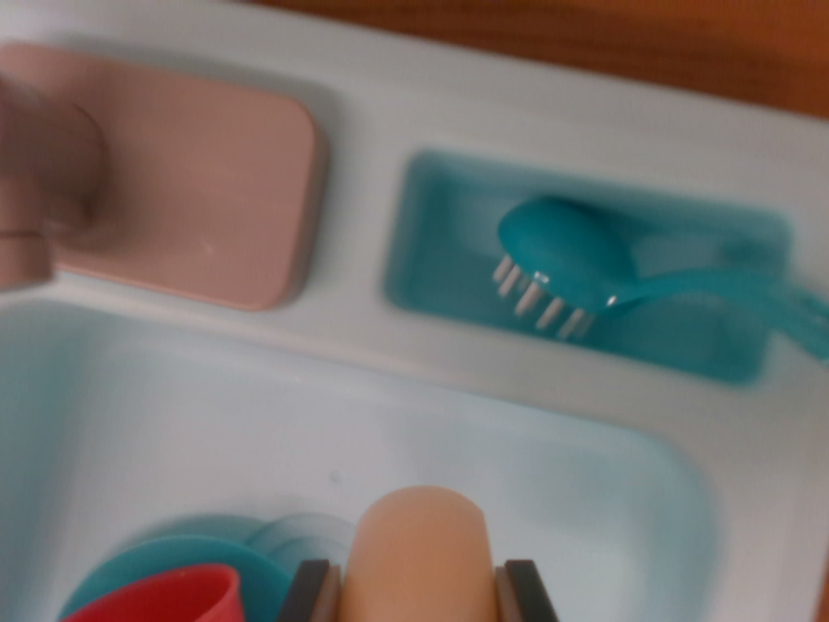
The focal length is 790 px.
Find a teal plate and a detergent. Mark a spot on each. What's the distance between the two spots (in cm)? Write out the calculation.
Teal plate: at (262, 587), depth: about 24.2 cm
Detergent: at (421, 557), depth: about 13.6 cm
Offset across the image: about 6.3 cm
Depth offset = 24.2 - 13.6 = 10.6 cm
Total distance = sqrt(offset across the image^2 + depth offset^2) = sqrt(6.3^2 + 10.6^2) = 12.3 cm
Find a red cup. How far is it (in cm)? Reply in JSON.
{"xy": [174, 600], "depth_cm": 24.0}
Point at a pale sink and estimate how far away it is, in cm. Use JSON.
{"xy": [544, 480], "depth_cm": 25.4}
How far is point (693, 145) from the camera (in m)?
0.189
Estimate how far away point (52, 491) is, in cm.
25.9
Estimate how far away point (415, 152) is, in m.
0.194
